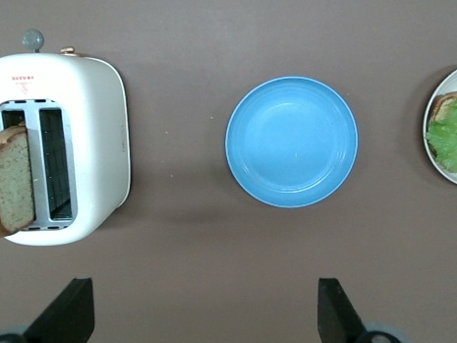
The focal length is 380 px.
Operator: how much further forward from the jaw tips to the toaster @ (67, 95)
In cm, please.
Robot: approx. 26.2 centimetres
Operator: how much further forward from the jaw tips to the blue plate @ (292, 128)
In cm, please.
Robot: approx. 42.5 centimetres
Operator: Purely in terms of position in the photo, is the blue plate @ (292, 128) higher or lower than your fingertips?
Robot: higher
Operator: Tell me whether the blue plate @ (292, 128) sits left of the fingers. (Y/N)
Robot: N
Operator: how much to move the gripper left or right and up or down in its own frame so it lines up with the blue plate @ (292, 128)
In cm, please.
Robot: 10.3 centimetres right, 4.6 centimetres up
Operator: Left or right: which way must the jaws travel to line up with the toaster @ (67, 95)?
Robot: left
